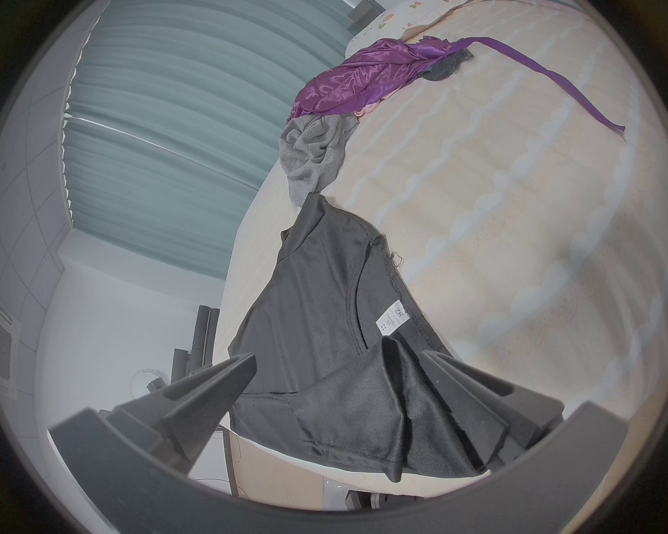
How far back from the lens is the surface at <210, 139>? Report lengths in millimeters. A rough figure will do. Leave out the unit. 1129
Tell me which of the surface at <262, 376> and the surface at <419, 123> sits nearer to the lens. surface at <419, 123>
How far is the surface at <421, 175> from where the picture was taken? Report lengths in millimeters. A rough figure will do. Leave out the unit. 171
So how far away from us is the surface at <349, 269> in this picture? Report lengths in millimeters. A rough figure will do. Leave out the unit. 211
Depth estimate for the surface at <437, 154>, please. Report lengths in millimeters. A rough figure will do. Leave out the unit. 159
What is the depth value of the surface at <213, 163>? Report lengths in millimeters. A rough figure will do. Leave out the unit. 1293
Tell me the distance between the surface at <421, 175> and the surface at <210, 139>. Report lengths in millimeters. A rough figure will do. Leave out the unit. 1778
